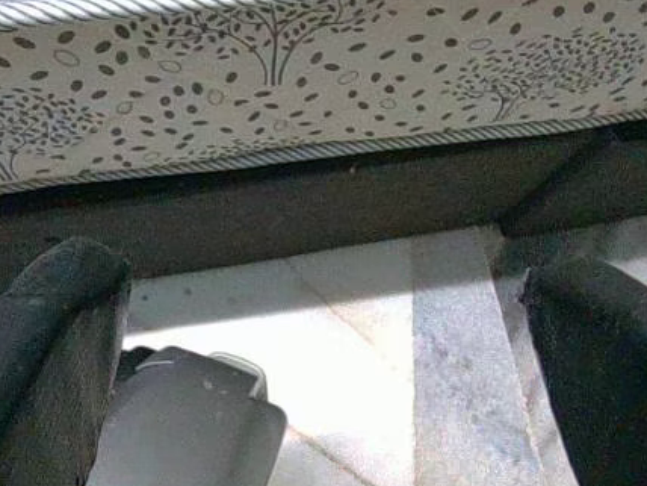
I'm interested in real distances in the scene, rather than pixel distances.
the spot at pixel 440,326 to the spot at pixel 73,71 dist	441 millimeters
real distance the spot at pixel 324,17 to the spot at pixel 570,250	488 millimeters
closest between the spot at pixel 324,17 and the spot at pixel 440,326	the spot at pixel 324,17
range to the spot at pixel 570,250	665 millimeters
